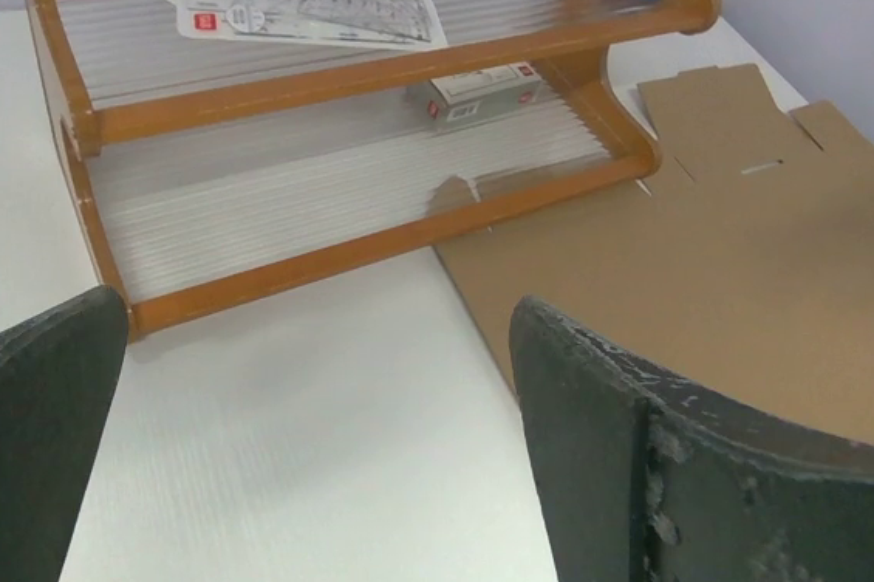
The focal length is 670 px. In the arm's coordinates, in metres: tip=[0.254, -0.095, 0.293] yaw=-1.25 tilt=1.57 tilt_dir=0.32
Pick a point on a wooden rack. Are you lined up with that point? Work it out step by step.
Wooden rack: at (160, 116)
Spot straight below the gripper: (230, 571)
Error right in the image ≈ -0.069 m
Error up in the image ≈ 0.185 m
Image right, in the arm's axes = (cos(yaw), sin(yaw)) = (cos(-1.25), sin(-1.25)) = (0.315, -0.949)
Image up, in the arm's axes = (-sin(yaw), cos(yaw)) = (0.949, 0.315)
Move = error right × image right + error up × image up = -0.069 × (0.315, -0.949) + 0.185 × (0.949, 0.315) = (0.154, 0.124) m
Goal = tip + move = (0.254, -0.095) + (0.154, 0.124) = (0.408, 0.029) m
Length of the move = √(0.154² + 0.124²) = 0.198 m
Lined up (within 0.02 m)? 0.198 ≥ 0.02, so no
